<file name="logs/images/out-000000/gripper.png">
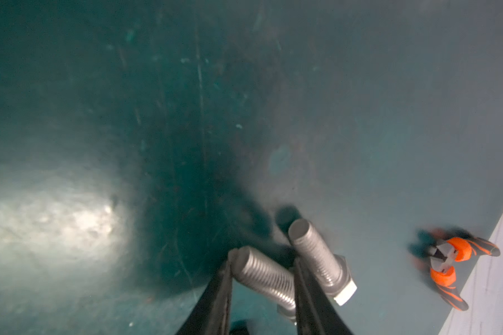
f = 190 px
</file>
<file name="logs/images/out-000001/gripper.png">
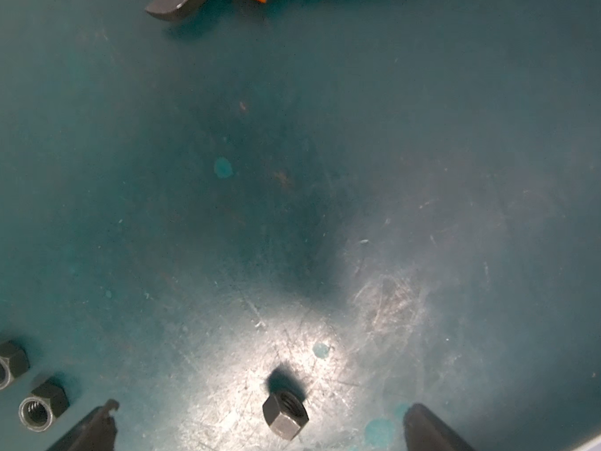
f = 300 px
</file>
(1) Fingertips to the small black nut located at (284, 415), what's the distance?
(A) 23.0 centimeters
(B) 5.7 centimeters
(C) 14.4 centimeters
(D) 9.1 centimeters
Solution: (B)
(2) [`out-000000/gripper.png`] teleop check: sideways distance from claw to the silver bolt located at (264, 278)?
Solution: Right: 0.2 centimeters.
